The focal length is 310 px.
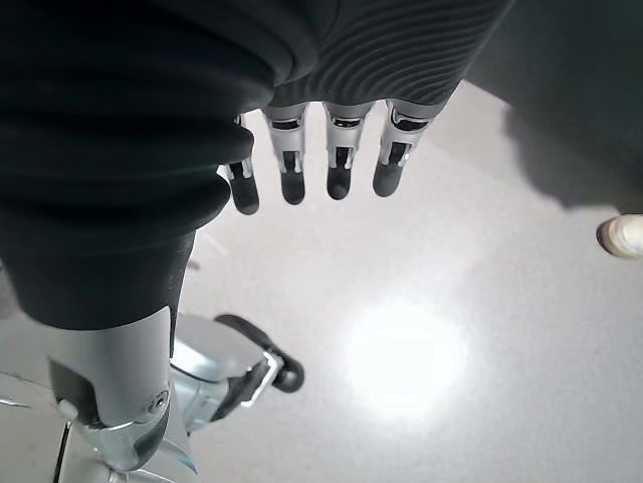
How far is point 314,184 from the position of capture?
59.6 cm

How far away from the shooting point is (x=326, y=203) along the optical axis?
23.31 inches

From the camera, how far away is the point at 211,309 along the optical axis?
577 mm

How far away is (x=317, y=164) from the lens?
59.9 centimetres

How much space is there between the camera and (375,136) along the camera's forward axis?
1.983ft

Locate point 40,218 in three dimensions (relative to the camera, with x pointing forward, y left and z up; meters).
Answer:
(0.051, 0.046, 0.004)

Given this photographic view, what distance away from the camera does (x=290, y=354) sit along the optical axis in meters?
0.55

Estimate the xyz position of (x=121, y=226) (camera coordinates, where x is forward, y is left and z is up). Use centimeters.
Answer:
(5.6, 3.6, 0.3)

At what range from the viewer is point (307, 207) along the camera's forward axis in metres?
0.59

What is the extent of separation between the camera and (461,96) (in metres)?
0.62

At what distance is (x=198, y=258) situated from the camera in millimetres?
602
